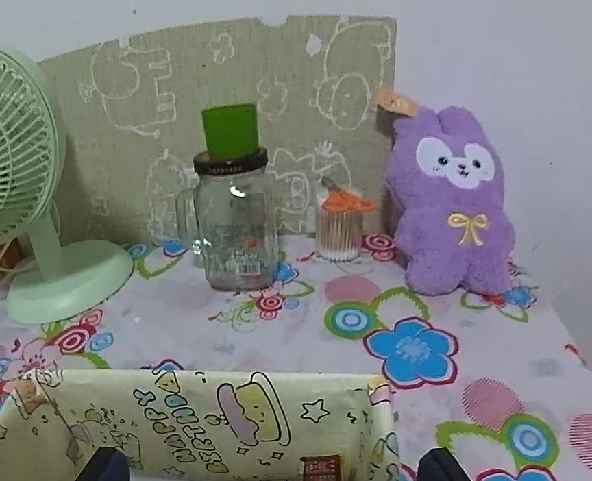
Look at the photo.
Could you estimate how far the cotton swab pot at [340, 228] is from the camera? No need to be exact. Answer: about 47 cm
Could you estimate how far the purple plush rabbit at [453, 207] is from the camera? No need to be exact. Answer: about 41 cm
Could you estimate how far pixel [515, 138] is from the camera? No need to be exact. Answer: about 49 cm
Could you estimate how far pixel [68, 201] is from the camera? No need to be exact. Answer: about 54 cm
